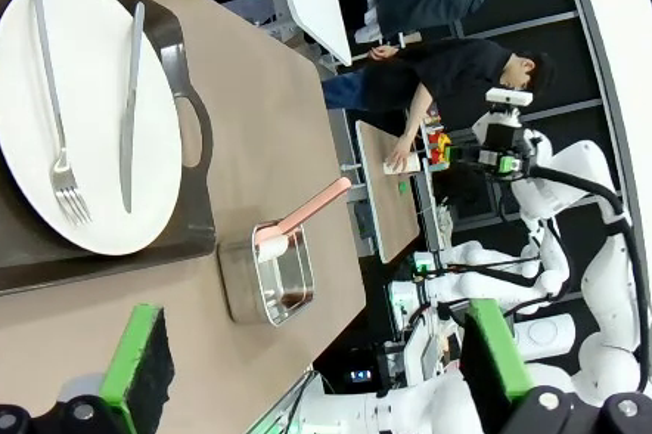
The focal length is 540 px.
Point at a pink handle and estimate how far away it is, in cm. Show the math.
Pixel: (342, 183)
Edge pixels: (280, 230), (348, 180)
Apparent span = √((348 - 280)² + (230 - 180)²) = 84 px
Real span ≈ 10.6 cm
Distance = focal length · real span / apparent span = 540 · 10.6 / 84 = 68.1 cm
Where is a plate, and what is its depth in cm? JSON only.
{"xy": [86, 21], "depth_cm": 45.8}
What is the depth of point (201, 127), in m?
0.628
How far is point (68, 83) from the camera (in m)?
0.427
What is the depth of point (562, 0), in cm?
327.5
